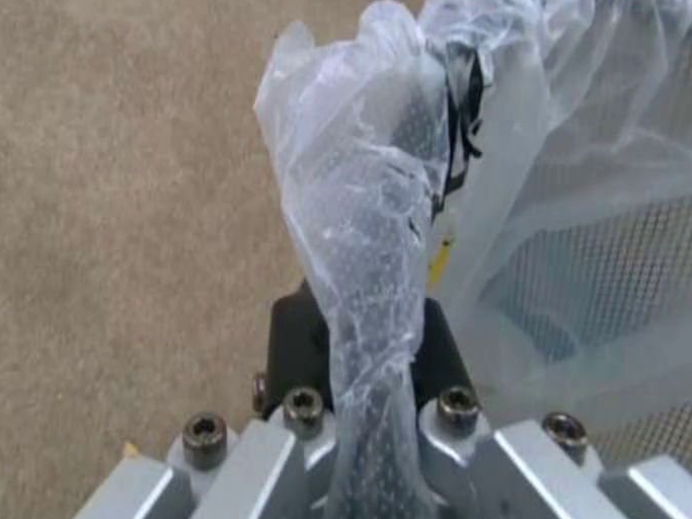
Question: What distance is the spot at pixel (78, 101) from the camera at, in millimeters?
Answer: ~486mm.

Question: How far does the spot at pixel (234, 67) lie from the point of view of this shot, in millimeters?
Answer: ~589mm.

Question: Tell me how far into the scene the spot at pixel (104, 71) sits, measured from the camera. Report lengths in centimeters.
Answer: ~52cm.

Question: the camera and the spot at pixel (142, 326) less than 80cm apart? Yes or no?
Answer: Yes.

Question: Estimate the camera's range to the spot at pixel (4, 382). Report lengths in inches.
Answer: ~13in.

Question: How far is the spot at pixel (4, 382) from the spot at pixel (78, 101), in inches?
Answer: ~10in.

